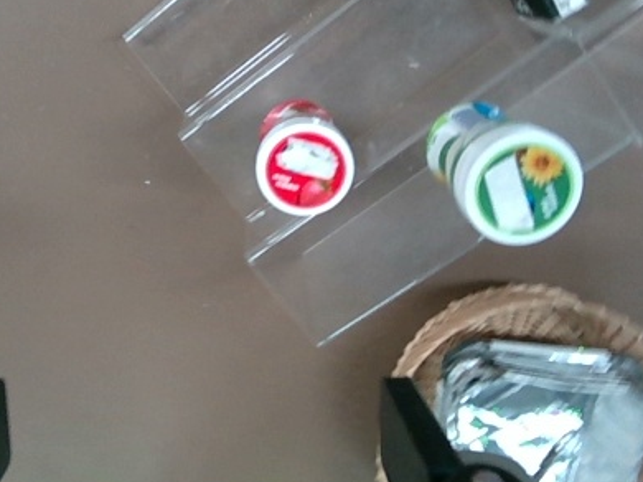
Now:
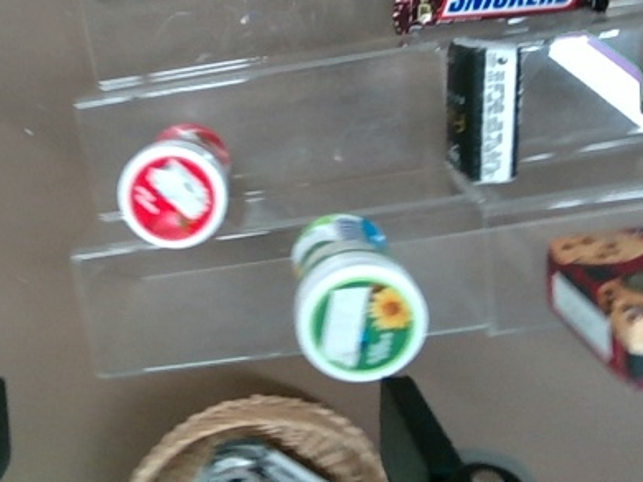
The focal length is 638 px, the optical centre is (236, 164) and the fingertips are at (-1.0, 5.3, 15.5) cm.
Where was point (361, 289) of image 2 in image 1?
[506, 161]
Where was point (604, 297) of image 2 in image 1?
out of view
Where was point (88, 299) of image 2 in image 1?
[276, 288]
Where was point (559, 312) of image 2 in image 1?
out of view
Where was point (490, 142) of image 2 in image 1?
out of view
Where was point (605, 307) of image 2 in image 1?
out of view
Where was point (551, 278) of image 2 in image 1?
out of view
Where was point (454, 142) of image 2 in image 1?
out of view
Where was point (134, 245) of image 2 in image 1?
[291, 225]
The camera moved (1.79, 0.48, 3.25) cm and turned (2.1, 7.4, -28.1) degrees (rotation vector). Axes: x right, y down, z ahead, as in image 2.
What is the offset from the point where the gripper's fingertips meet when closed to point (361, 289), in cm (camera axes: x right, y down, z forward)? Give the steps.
In image 1: (506, 161)
Lens distortion: small, but the parallax is too slight for a reliable depth
Estimated depth ≈ 26.5 cm
Right of the camera = (x - centre x) * depth / focal length = (361 - 236) * 26.5 / 638 = 5.2 cm
Down from the camera = (y - centre y) * depth / focal length = (289 - 164) * 26.5 / 638 = 5.2 cm
Offset = (right, down, depth) - fingertips = (5.2, 5.2, 26.5) - (-1.0, 5.3, 15.5) = (6.2, -0.1, 11.0) cm
Is that point where the fingertips would close? no
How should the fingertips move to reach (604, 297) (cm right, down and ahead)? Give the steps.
In image 1: out of view, so can't triangulate
Estimated depth ≈ 28.4 cm
Right of the camera = (x - centre x) * depth / focal length = (604 - 236) * 28.4 / 638 = 16.4 cm
Down from the camera = (y - centre y) * depth / focal length = (297 - 164) * 28.4 / 638 = 5.9 cm
Offset = (right, down, depth) - fingertips = (16.4, 5.9, 28.4) - (-1.0, 5.3, 15.5) = (17.4, 0.6, 12.9) cm
Is that point where the fingertips would close? no
